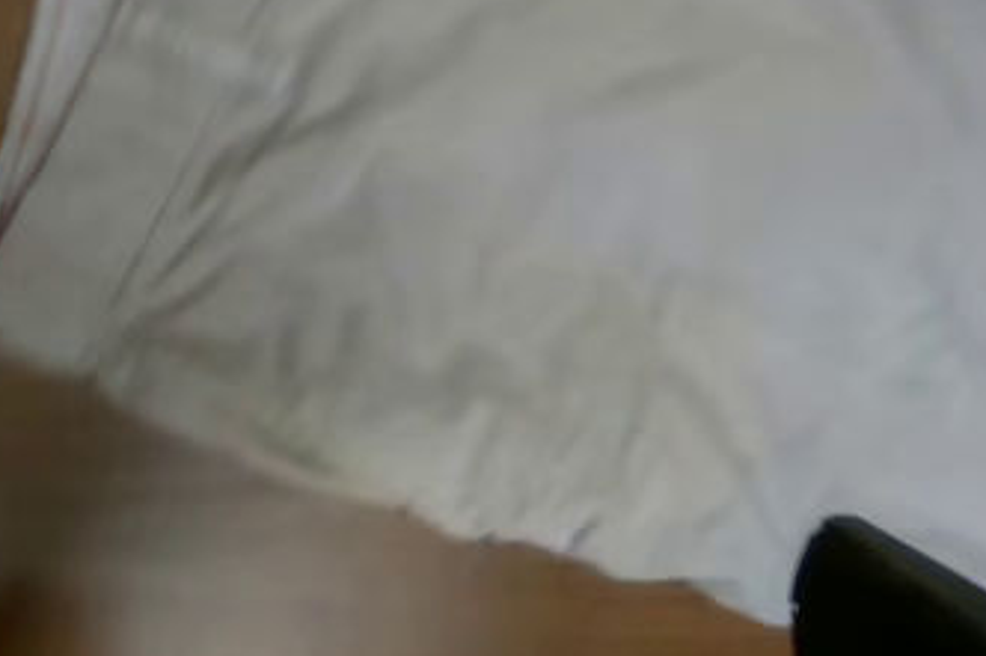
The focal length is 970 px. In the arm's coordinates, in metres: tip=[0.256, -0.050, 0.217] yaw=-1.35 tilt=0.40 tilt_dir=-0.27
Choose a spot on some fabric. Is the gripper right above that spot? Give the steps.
Fabric: at (663, 173)
Where the gripper would land: (253, 247)
Gap right in the picture ≈ 0.141 m
Gap up in the picture ≈ 0.023 m
Picture right, in the arm's axes = (cos(yaw), sin(yaw)) = (cos(-1.35), sin(-1.35)) = (0.219, -0.976)
Picture up, in the arm's axes = (-sin(yaw), cos(yaw)) = (0.976, 0.219)
Move = gap right * picture right + gap up * picture up = 0.141 * (0.219, -0.976) + 0.023 * (0.976, 0.219) = (0.053, -0.133) m
New position = tip + move = (0.256, -0.050) + (0.053, -0.133) = (0.309, -0.183) m
Length of the move = sqrt(0.053^2 + (-0.133)^2) = 0.143 m
Lined up (within 0.02 m)? 0.143 >= 0.02, so no
